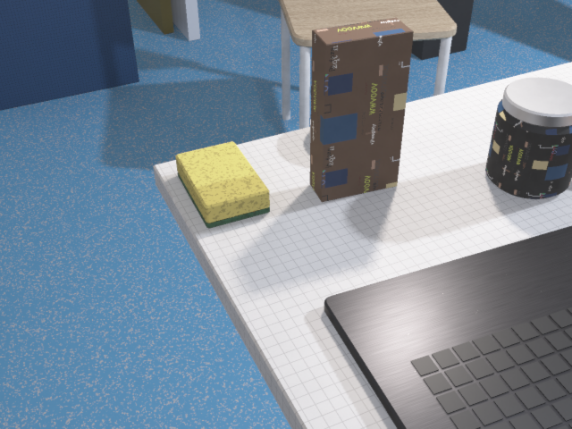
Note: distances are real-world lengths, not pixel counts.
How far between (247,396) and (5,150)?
1.259 metres

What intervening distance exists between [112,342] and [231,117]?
3.398ft

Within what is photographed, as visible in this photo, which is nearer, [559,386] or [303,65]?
[559,386]

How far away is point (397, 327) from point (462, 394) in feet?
0.265

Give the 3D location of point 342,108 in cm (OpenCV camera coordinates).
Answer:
(5.5, -10.2, 69.1)

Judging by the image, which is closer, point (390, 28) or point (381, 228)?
point (390, 28)

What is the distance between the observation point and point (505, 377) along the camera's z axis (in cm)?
55.0

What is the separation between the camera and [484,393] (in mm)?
539

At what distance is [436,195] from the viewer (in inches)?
29.97

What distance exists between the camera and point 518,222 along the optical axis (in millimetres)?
724

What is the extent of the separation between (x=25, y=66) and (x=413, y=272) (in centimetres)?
210.8

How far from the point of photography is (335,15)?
6.352 feet

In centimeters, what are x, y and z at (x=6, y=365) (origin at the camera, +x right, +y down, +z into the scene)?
(-61.2, 33.2, 156.6)

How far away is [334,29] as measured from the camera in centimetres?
67.0

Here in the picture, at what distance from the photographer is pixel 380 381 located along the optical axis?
54.9 centimetres

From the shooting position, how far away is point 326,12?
1952mm

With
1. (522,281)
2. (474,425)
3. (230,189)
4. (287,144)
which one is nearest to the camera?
(474,425)
